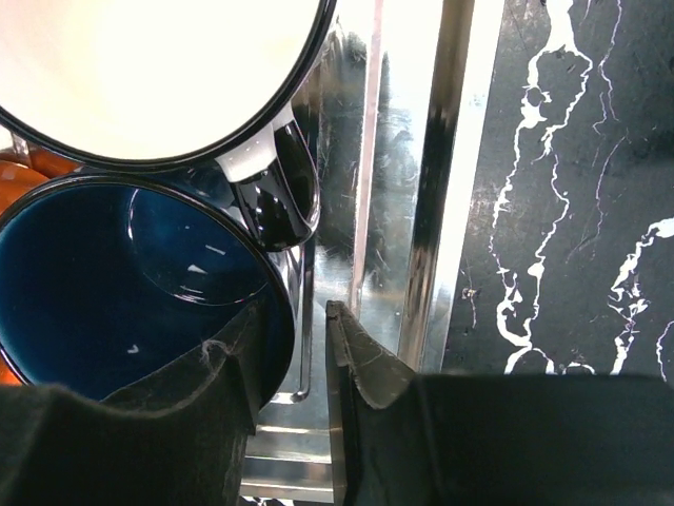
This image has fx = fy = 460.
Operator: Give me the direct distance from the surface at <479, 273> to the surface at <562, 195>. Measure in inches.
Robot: 1.9 inches.
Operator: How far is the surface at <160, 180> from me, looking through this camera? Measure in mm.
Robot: 107 millimetres.
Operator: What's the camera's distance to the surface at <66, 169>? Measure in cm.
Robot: 19.3 centimetres.
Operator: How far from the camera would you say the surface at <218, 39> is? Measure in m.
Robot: 0.088 metres.
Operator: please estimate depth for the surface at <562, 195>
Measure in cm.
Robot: 19.8 centimetres.
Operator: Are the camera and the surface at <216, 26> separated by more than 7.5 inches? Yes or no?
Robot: No.
